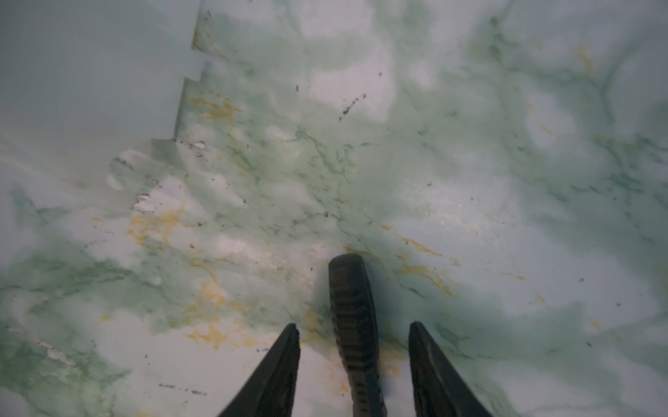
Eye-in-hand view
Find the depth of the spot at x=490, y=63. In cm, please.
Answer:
9.4
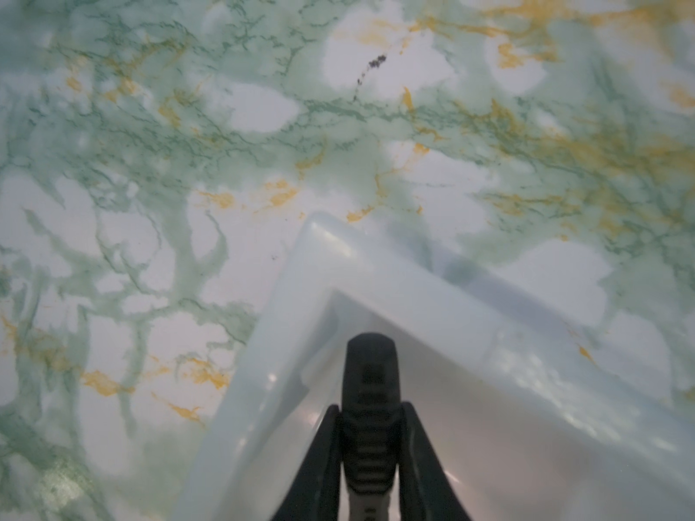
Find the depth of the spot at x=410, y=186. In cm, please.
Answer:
12.7
